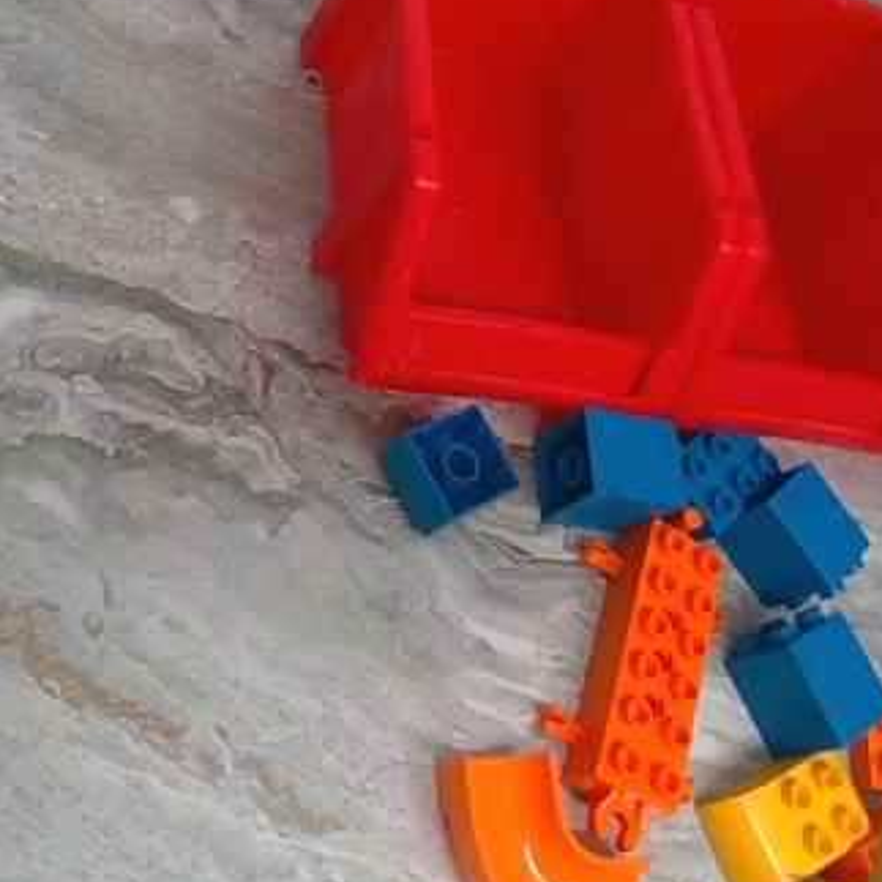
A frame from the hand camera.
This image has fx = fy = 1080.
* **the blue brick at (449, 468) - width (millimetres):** 37
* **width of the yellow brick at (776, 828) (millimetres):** 35
